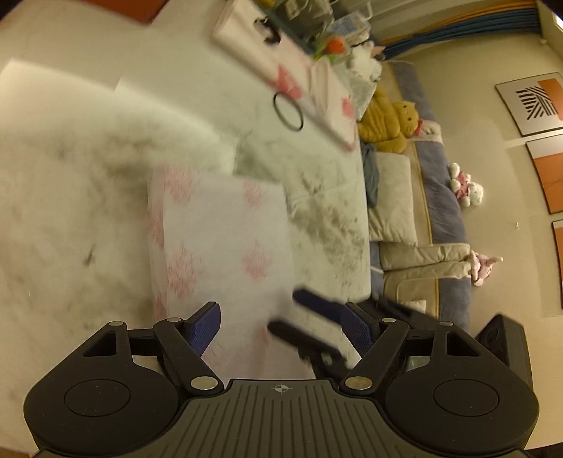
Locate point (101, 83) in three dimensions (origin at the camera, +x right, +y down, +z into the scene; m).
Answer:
(-0.128, -0.114, 0.128)

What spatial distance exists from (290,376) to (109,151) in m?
0.230

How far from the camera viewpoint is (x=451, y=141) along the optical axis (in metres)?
1.388

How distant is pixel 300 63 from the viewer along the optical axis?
0.330 m

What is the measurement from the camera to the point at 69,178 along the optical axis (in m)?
0.114

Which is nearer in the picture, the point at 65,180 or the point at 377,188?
the point at 65,180

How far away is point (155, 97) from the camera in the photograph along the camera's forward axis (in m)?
0.163

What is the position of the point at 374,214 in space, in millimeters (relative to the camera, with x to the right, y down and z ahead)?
(433, -143, 1172)

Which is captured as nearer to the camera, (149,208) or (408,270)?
(149,208)

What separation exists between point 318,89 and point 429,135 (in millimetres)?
1380

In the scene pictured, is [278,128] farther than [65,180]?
Yes

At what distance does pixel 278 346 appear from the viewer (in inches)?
8.32

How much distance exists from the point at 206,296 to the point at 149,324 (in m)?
0.042

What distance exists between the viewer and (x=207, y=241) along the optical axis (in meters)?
0.166

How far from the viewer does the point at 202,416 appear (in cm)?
4.8

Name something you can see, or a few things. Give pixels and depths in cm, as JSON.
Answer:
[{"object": "yellow plush toy", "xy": [391, 123], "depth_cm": 128.6}, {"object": "marble table", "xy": [327, 197], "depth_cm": 32.7}, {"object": "folded white shopping bag", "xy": [218, 254], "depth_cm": 17.1}, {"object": "sofa", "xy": [439, 197], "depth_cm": 120.3}]

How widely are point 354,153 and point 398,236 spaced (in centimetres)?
85.0

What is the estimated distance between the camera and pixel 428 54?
1524mm
